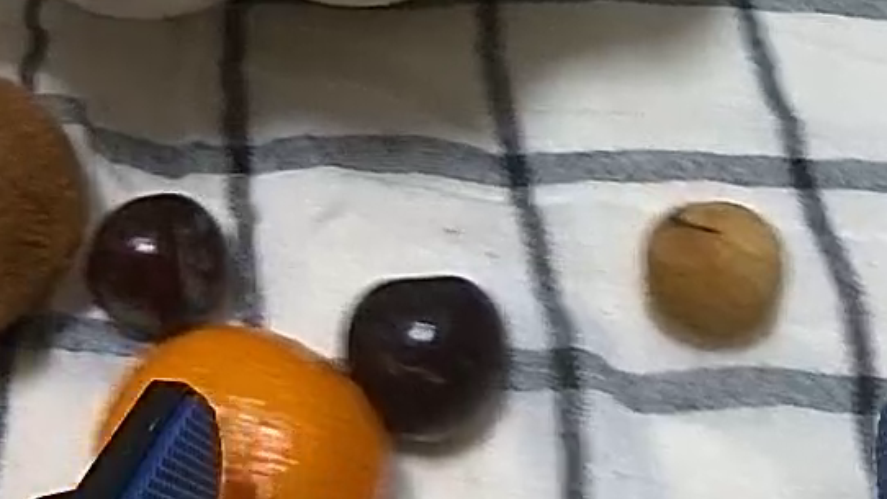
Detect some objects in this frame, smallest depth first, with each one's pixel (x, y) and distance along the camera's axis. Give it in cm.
1. dark red cherry: [427, 352]; 16.4 cm
2. dark red cherry: [156, 265]; 16.8 cm

